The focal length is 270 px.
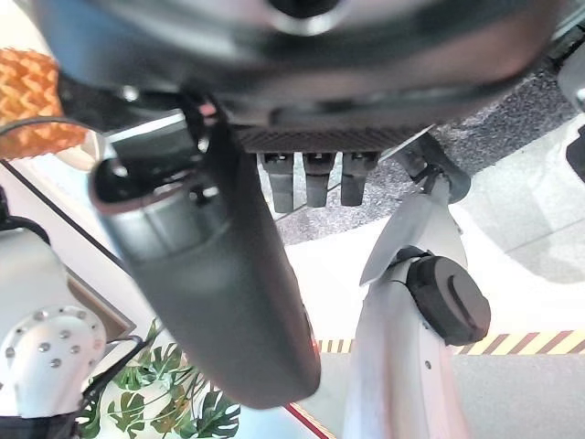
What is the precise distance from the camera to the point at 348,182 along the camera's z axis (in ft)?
0.470

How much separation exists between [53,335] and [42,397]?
0.174 feet

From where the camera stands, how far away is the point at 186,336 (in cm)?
6.8

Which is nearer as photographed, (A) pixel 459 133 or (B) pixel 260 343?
(B) pixel 260 343

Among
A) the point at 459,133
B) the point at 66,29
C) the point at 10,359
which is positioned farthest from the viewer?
the point at 459,133

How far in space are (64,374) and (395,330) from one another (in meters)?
0.275

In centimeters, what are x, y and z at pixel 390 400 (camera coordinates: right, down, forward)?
(6.6, 11.3, 18.0)

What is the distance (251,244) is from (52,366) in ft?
0.880

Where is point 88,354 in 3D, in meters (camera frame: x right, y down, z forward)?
(-0.176, 0.110, 0.239)

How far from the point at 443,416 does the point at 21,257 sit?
13.17 inches

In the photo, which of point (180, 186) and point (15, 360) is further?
point (15, 360)

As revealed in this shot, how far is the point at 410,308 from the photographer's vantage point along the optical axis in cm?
23.4

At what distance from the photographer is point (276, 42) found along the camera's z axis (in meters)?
0.043

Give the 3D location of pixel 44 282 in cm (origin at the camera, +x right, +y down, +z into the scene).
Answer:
(-20.1, 4.4, 22.4)

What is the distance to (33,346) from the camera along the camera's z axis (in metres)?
0.214

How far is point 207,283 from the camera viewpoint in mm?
60

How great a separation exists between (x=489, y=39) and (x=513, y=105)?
0.593m

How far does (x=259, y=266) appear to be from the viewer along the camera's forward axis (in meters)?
0.064

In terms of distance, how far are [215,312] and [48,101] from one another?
279 mm

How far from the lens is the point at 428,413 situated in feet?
0.580

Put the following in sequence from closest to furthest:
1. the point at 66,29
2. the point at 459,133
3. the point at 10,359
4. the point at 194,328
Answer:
1. the point at 66,29
2. the point at 194,328
3. the point at 10,359
4. the point at 459,133

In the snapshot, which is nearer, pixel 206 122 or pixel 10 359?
pixel 206 122

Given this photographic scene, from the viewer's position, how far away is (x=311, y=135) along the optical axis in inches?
2.78
